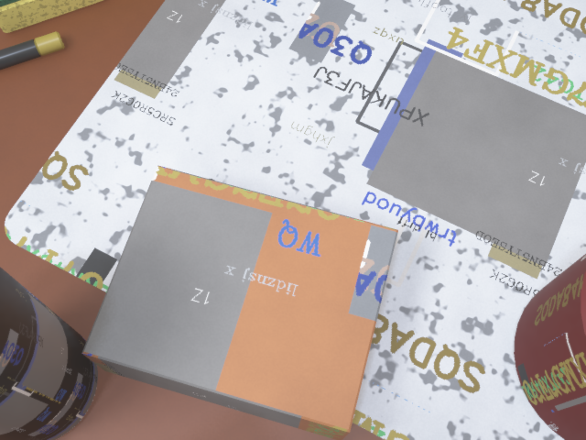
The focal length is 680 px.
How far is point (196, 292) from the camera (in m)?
0.274
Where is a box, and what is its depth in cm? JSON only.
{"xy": [245, 302], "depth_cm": 27.3}
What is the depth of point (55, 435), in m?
0.280
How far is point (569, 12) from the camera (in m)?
0.382
